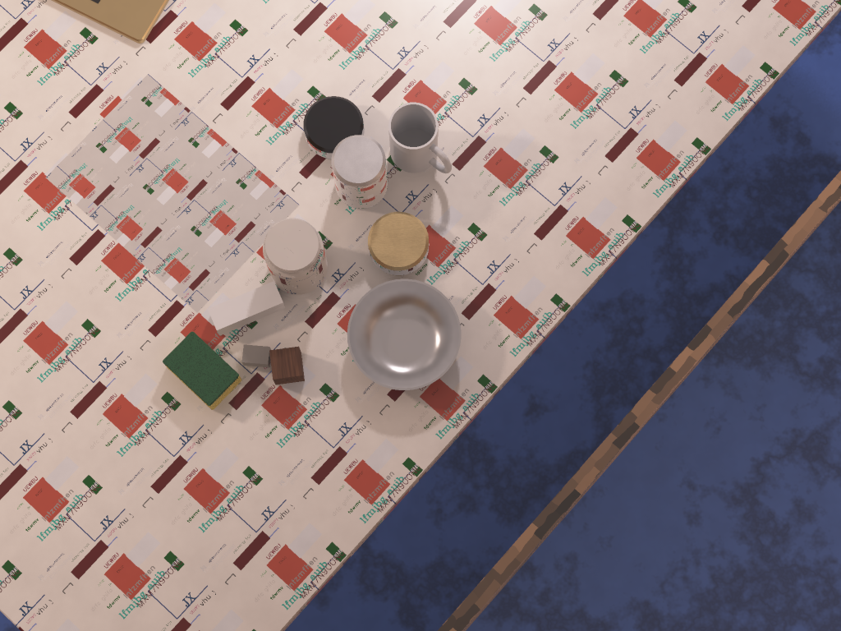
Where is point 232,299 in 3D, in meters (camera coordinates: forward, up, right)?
(2.174, 0.022, -0.259)

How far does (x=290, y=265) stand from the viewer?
6.876ft

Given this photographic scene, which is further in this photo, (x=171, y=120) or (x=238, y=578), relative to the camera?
(x=171, y=120)

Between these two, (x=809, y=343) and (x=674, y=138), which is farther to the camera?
(x=809, y=343)

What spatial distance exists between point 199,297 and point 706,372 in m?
1.168

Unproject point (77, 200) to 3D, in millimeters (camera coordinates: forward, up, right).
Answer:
(2241, 162, -486)

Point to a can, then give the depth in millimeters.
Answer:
[398, 243], 2189 millimeters

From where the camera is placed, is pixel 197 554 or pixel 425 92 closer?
pixel 197 554

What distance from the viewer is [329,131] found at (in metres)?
2.227

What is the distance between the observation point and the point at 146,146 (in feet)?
7.412

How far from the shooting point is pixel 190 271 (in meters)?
2.217

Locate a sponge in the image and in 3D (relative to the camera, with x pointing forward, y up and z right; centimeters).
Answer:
(202, 370), at (214.6, -7.5, -29.6)

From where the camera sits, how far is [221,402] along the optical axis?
2175mm

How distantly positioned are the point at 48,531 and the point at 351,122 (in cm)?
70.1

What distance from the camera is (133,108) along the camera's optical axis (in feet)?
7.454

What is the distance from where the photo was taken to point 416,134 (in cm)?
225.8

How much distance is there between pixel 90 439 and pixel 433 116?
644 millimetres

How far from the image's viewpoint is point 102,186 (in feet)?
7.368

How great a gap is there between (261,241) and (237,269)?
0.174 feet
